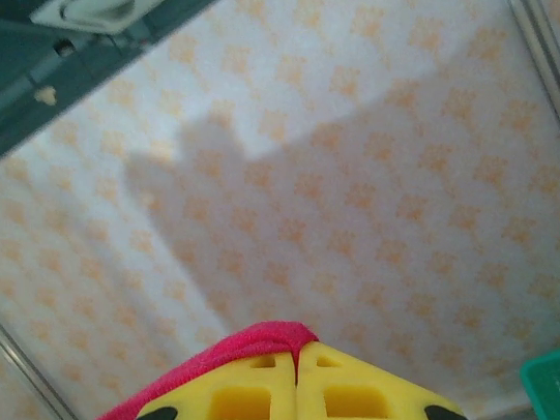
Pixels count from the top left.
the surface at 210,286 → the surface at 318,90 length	17 inches.
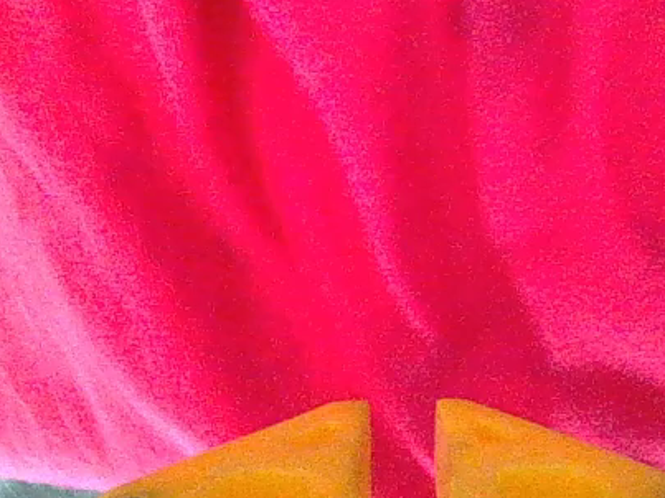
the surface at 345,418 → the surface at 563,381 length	2 inches.
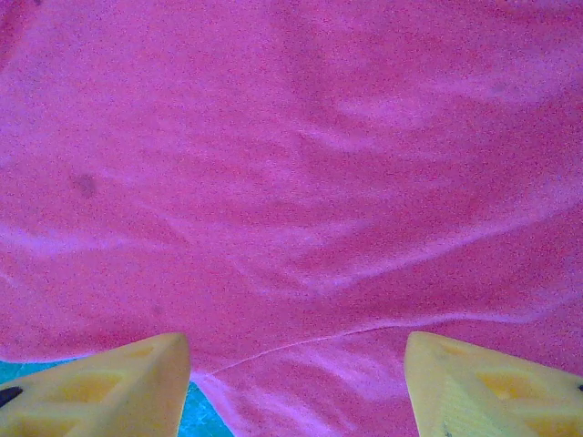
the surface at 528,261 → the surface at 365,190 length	3 inches.
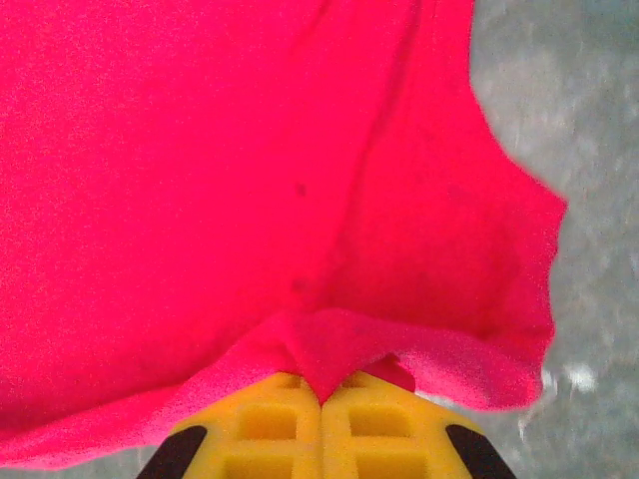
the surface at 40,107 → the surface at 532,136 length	13 inches.
